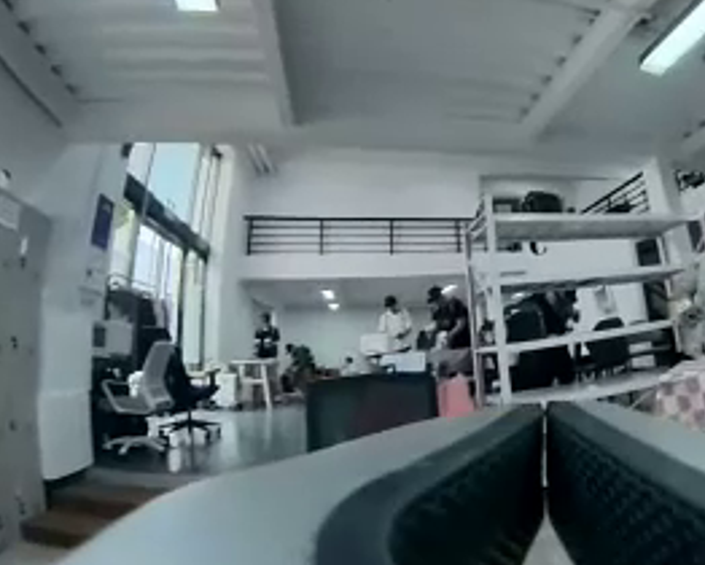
[request] So how far away from us is the spot at pixel (356, 6) in this picture?
[reply] It's roughly 2.05 m from the lens.
[request] So how far away from us is the spot at pixel (509, 230) in this picture?
[reply] It's roughly 2.70 m from the lens.
[request] So how far away from us is the spot at pixel (569, 14) in this picture?
[reply] It's roughly 1.81 m from the lens.
